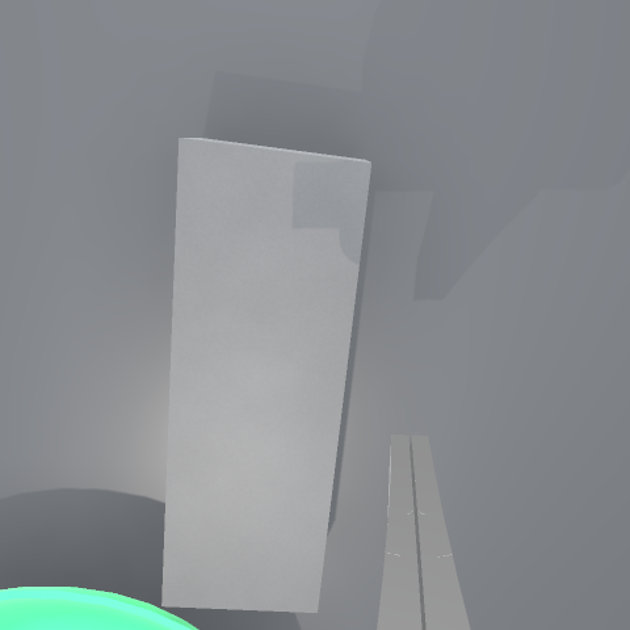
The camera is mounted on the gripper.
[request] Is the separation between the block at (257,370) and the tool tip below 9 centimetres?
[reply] yes
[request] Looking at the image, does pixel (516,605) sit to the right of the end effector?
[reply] yes
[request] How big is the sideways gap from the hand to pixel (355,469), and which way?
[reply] 1.7 centimetres to the left
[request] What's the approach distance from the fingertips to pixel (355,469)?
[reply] ~4.5 centimetres
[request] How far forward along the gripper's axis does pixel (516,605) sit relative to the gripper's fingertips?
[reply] ~3.8 centimetres
